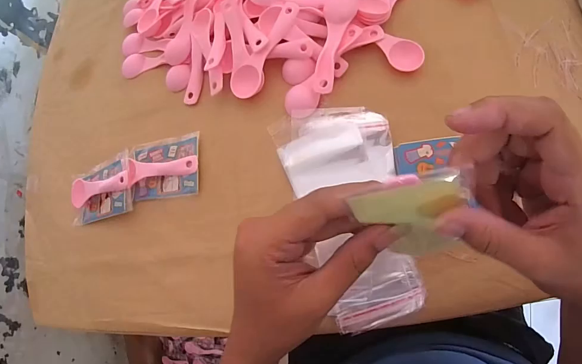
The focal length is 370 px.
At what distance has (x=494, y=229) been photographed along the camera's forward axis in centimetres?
16.6

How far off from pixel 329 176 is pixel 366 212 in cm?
14.5

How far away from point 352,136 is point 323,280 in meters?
0.166

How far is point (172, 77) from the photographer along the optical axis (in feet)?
1.362

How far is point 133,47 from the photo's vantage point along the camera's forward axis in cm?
44.4

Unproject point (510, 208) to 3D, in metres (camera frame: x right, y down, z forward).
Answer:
(0.139, 0.014, 0.204)

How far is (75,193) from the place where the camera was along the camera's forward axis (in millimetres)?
421

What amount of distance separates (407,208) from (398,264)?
0.446ft

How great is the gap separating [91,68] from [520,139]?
0.550m

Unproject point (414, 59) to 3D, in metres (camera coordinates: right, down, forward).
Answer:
(0.120, -0.124, 0.337)

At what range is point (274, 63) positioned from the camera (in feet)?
1.248

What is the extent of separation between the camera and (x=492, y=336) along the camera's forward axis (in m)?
0.400

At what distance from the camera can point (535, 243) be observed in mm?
159

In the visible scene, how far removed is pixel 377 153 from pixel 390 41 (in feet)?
0.397

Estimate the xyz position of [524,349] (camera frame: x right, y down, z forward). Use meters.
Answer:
(0.321, 0.229, 0.396)

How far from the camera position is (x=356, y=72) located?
0.358 metres

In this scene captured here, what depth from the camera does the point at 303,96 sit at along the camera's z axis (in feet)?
1.171

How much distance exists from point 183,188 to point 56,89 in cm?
32.3
